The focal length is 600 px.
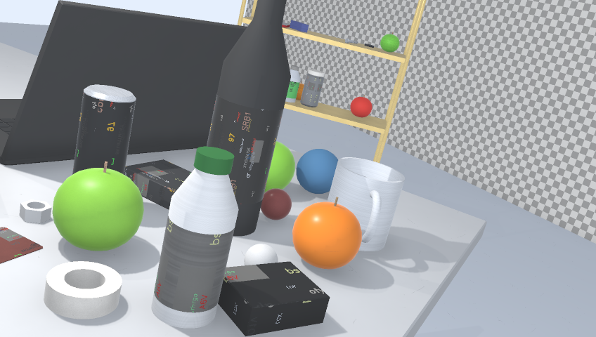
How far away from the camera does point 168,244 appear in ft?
1.56

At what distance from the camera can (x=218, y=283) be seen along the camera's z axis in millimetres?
492

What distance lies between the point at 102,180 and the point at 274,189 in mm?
246

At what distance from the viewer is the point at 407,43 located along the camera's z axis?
221.5 cm

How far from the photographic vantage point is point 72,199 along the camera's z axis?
21.06 inches

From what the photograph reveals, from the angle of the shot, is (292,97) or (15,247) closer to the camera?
(15,247)

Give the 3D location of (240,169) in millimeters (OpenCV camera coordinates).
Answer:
(-63, 1, 652)

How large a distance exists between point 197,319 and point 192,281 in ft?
0.12

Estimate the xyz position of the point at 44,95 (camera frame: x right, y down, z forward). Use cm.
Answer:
(-28.8, -8.3, 67.9)

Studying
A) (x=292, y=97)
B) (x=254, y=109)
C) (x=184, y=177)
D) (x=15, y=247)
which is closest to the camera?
(x=15, y=247)

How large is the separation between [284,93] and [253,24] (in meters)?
0.08

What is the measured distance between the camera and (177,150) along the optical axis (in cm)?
92.9

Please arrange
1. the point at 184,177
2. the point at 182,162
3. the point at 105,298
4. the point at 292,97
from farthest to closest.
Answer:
the point at 292,97
the point at 182,162
the point at 184,177
the point at 105,298

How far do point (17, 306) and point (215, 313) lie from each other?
0.508ft

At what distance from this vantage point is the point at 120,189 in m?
0.55

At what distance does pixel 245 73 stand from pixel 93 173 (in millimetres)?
183

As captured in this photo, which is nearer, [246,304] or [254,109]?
[246,304]

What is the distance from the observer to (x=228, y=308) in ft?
1.70

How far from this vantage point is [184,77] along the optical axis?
0.82 metres

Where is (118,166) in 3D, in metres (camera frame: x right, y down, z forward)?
(-0.191, -0.003, 0.636)

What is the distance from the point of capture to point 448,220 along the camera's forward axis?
0.92 m

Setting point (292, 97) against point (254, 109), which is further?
point (292, 97)
